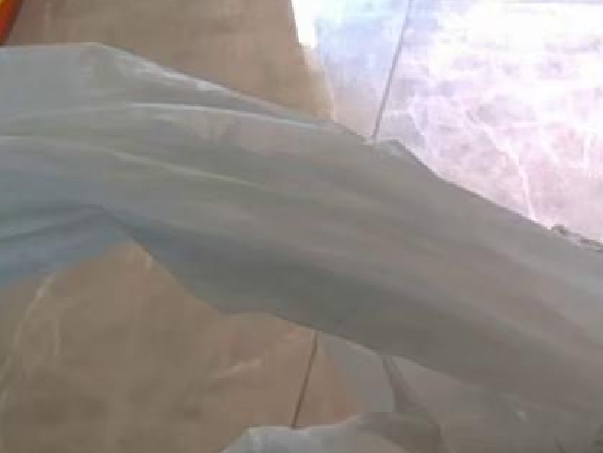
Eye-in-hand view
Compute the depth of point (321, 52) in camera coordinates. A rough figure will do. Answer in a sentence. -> It's 132 cm away.
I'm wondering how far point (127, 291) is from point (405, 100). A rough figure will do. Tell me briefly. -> Estimated: 43 cm.
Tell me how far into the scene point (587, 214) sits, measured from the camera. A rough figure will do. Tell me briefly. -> 102 cm or so.
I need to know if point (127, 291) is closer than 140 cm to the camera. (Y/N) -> Y
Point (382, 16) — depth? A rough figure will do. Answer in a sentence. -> I'd estimate 136 cm.
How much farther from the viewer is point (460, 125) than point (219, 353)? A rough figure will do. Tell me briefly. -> by 21 cm
